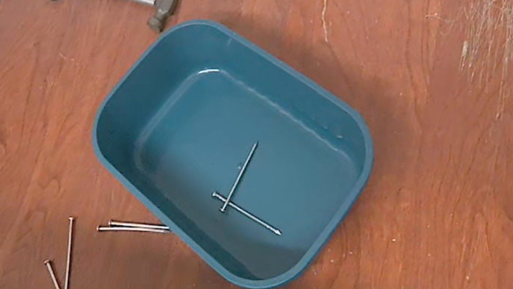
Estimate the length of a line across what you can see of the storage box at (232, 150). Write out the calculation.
True size ≈ 23.9 cm
Edge pixels: (129, 71), (334, 229)
Size in pixels = √((334 − 129)² + (229 − 71)²) = 259 px
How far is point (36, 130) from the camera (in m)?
0.551
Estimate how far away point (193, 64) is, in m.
0.524
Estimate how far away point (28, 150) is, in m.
0.544
